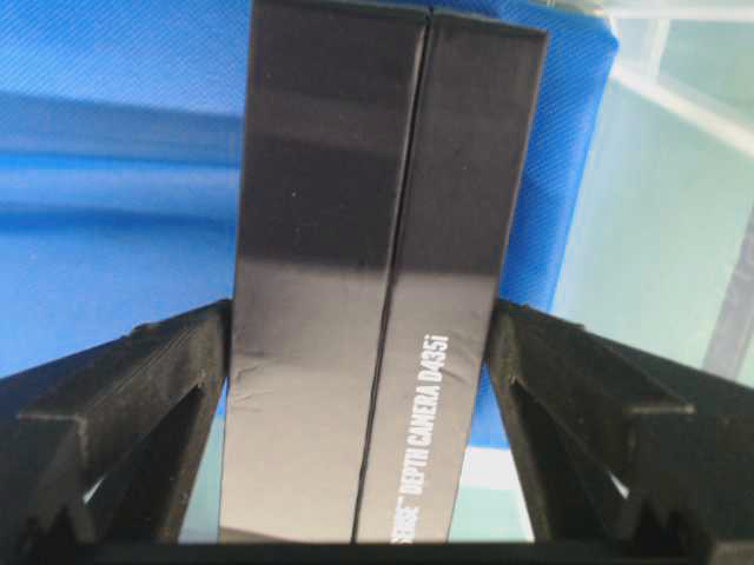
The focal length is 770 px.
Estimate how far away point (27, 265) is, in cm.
24.7
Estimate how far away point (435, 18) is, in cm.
12.6
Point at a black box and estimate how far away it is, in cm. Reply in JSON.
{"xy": [483, 64], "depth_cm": 12.9}
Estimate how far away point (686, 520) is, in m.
0.081
